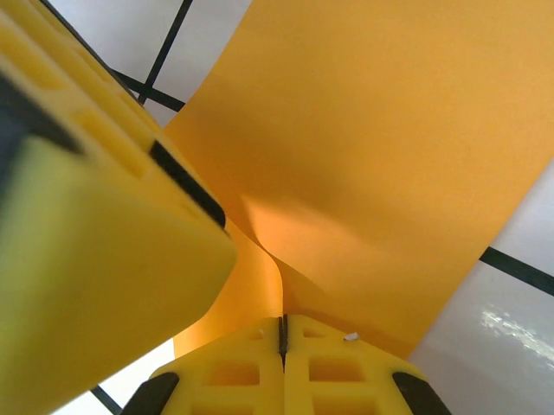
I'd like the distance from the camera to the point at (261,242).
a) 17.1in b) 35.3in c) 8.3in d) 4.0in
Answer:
d
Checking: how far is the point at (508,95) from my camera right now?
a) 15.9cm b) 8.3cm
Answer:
b
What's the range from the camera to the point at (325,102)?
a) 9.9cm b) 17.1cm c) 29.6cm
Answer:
a
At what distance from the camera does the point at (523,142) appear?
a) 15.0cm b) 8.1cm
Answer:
b
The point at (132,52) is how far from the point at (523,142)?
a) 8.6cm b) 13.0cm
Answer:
b
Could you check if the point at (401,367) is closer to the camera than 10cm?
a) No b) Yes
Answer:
b
